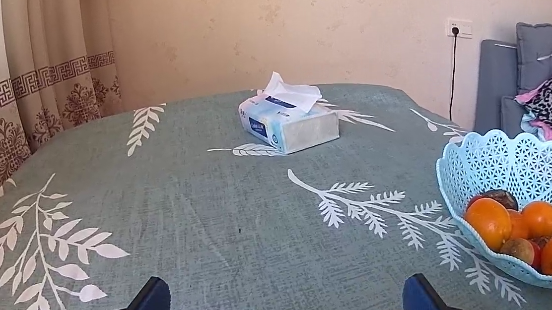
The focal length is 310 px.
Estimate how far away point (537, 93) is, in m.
1.058
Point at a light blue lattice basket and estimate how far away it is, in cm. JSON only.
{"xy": [533, 168], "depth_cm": 26.0}
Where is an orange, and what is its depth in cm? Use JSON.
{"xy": [489, 217], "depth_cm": 18.4}
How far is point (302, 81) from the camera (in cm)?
116.7
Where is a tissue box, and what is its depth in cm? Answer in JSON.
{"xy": [288, 128], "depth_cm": 36.6}
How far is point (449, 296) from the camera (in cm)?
18.5
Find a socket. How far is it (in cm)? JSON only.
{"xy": [464, 25], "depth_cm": 114.9}
